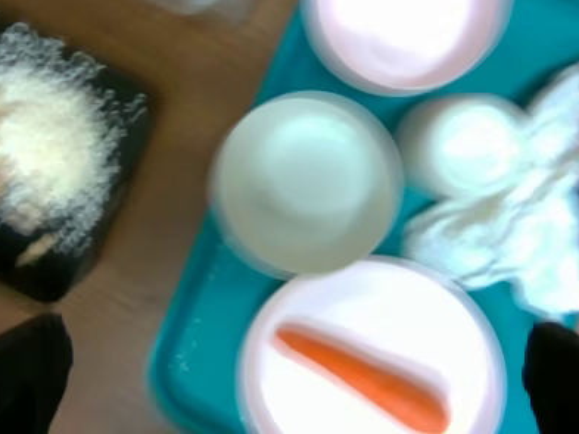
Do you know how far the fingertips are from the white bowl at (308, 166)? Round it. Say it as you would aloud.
Ten inches.

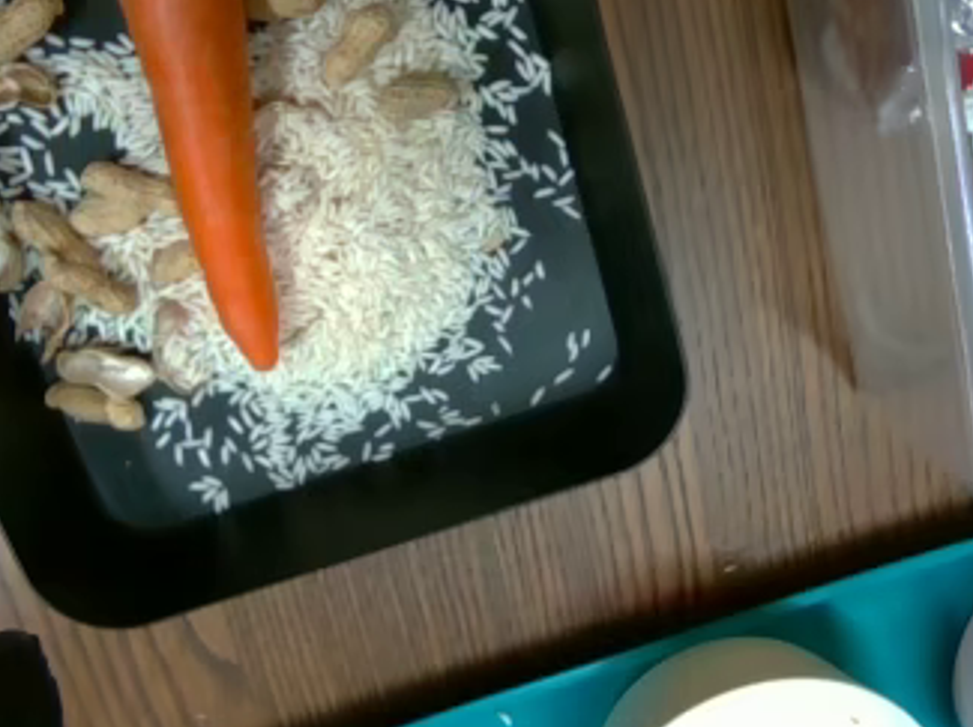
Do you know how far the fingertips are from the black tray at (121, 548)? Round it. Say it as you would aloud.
Nine inches.

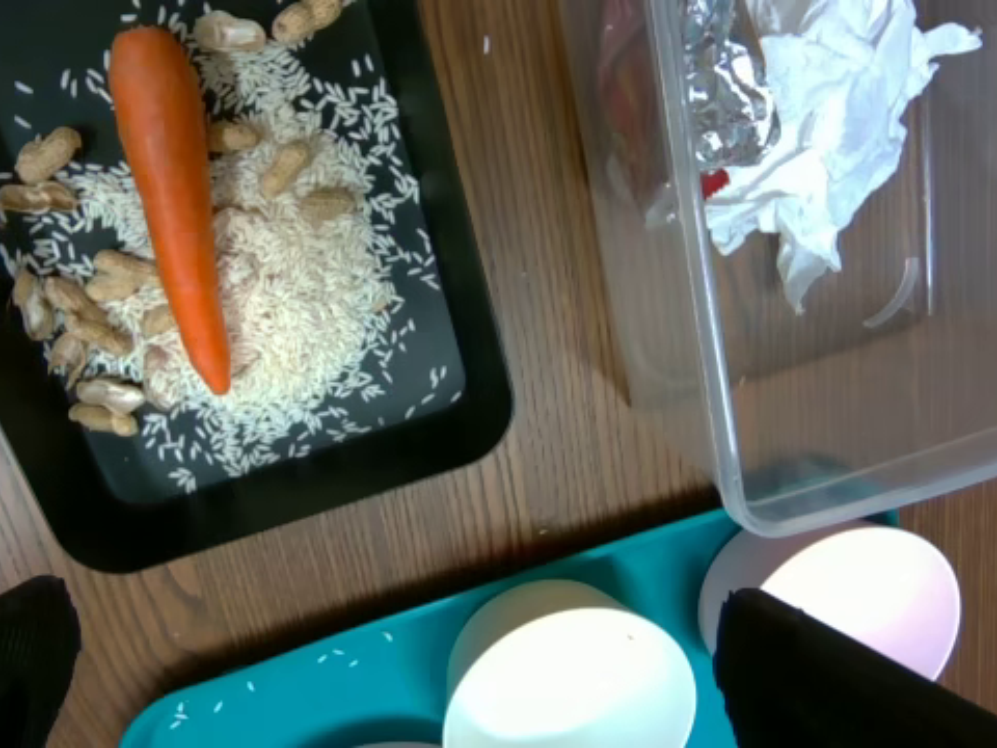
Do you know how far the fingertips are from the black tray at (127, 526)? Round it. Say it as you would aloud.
Nine inches.

